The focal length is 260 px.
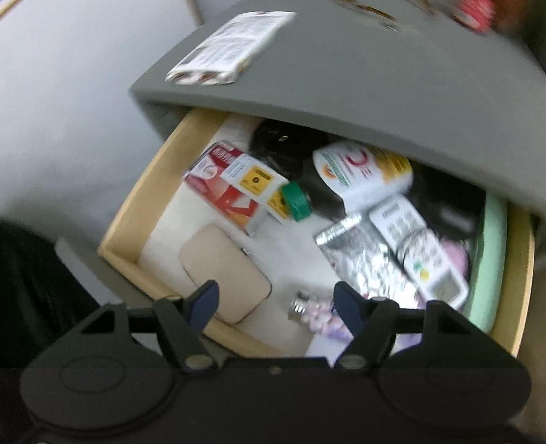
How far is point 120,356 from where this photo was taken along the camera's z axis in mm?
54

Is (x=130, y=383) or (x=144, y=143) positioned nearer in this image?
(x=130, y=383)

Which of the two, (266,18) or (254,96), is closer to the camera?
(254,96)

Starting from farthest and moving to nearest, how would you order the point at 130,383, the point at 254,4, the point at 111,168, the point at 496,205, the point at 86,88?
the point at 111,168, the point at 86,88, the point at 254,4, the point at 496,205, the point at 130,383

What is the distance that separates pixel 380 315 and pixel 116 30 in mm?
531

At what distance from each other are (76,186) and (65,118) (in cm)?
11.8

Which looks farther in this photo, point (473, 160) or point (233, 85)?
point (233, 85)

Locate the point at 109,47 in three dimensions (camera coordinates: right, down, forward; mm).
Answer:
(-277, -297, 332)

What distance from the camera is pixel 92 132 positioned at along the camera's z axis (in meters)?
0.366

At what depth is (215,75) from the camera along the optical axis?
0.626 ft

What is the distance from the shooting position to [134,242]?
0.295 m

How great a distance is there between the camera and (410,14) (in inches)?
7.74

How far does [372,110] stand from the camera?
14.6cm

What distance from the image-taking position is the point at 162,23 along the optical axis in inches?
14.37

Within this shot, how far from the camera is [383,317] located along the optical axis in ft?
0.259

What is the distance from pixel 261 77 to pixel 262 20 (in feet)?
0.376

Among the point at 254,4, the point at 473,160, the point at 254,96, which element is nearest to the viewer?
the point at 473,160

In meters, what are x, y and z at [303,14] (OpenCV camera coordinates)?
(0.031, -0.211, 0.220)

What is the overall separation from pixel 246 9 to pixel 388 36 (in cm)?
17.7

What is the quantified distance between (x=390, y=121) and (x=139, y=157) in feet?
1.445

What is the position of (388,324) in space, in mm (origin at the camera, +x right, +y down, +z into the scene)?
(35, 31, 74)

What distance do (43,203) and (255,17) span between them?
1.359 feet

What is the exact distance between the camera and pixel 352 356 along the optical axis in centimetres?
6.0
